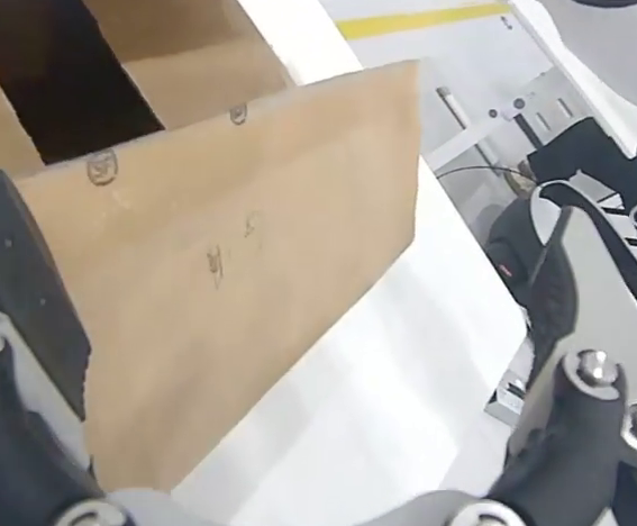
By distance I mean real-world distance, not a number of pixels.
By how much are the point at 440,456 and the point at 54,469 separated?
1.739ft

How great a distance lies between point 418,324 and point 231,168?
45.5cm

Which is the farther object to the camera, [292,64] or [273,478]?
[292,64]

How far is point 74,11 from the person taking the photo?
0.24 m

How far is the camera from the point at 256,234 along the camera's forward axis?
0.22 meters

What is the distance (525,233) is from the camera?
1.88 m

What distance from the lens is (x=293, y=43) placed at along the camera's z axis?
26.32 inches

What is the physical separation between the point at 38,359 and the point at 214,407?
5.31 inches

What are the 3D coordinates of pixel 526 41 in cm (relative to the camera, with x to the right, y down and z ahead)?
(164.2, -173.8, 408.8)

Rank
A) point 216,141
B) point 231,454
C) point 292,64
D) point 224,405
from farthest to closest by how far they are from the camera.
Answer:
point 292,64 > point 231,454 > point 224,405 > point 216,141

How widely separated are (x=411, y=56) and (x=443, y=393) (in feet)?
7.45

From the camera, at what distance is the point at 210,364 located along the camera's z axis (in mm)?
208

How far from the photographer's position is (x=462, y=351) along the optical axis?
2.127 ft

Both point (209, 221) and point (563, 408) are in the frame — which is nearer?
point (563, 408)

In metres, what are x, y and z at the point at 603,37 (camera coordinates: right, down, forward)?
(0.191, -0.150, 0.347)

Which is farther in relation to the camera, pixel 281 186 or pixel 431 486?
pixel 431 486

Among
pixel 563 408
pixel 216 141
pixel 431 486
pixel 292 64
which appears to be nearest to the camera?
pixel 563 408

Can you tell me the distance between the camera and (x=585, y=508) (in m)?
0.07

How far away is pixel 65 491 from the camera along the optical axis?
71mm

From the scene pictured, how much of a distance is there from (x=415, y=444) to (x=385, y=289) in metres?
0.16

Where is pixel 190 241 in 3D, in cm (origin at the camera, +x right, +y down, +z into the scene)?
(-4.4, -0.8, 18.4)

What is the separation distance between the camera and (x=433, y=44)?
2.78 metres

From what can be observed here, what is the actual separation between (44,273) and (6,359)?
27 millimetres
